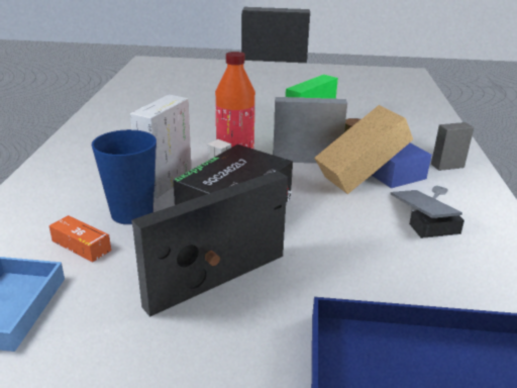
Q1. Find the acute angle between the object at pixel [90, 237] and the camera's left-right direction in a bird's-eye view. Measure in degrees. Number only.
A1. 34

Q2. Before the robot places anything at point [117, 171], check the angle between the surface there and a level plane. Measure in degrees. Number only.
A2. 83

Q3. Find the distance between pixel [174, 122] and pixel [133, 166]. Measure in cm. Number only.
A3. 14

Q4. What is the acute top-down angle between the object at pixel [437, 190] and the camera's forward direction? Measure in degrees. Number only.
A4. 33

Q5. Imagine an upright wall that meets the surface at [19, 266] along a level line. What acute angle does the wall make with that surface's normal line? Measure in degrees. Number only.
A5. 90

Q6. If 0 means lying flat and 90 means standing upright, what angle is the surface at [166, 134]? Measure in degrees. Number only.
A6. 90

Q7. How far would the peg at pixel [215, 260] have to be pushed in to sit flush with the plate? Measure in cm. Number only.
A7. 1

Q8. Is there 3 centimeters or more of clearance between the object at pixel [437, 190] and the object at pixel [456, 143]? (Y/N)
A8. Y.

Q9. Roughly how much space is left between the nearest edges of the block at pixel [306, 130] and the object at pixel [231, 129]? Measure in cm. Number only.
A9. 4

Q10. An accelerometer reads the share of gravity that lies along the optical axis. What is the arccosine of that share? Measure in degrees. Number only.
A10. 60

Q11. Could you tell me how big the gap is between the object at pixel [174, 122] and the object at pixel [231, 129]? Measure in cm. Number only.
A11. 4

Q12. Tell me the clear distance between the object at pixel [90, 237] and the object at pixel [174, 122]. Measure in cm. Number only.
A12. 13

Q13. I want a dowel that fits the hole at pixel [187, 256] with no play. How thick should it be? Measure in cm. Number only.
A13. 3

